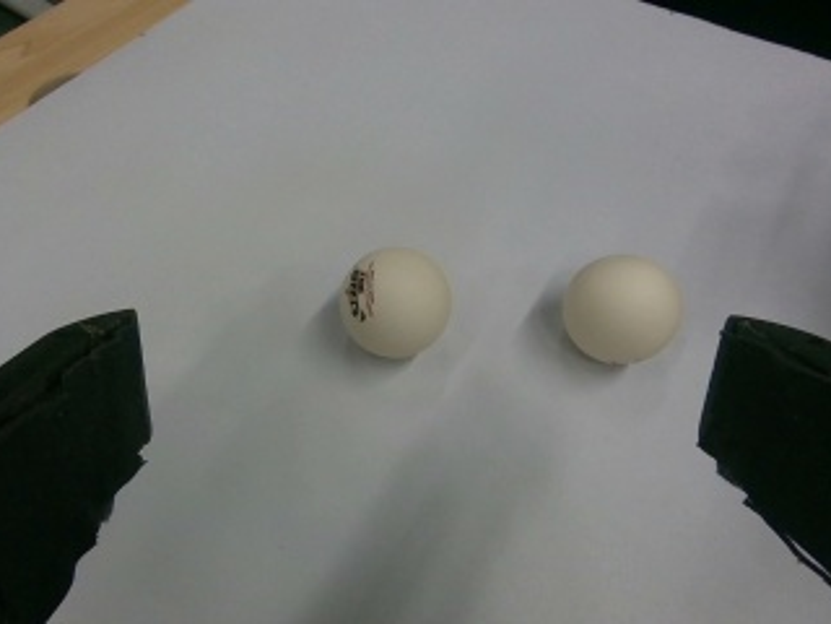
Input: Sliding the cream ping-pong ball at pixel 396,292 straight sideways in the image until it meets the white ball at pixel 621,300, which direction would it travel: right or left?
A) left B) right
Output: B
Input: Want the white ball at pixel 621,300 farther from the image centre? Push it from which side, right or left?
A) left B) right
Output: A
